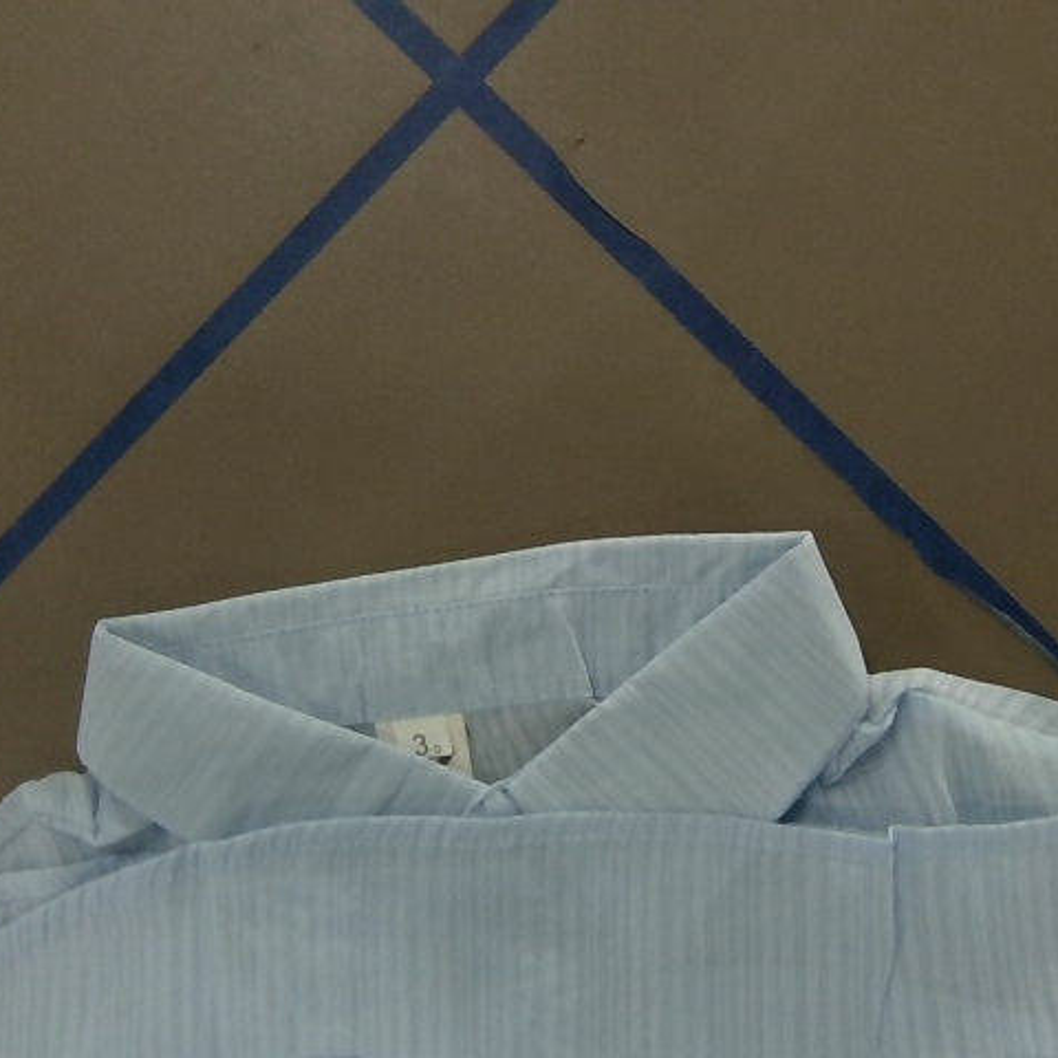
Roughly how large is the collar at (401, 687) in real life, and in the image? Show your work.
Actual size ≈ 21.5 cm
Opposite edges: (85, 698), (865, 671)
Apparent size = √((865 - 85)² + (698 - 671)²) = 780 px
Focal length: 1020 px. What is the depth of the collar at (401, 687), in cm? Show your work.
Distance from the camera = focal length · actual size / apparent size = 1020 · 21.5 / 780 = 28.1 cm
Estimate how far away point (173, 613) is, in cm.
28.8
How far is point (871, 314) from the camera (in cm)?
27.7
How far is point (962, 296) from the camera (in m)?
0.274
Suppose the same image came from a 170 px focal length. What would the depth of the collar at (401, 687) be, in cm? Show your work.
Distance from the camera = focal length · actual size / apparent size = 170 · 21.5 / 780 = 4.7 cm
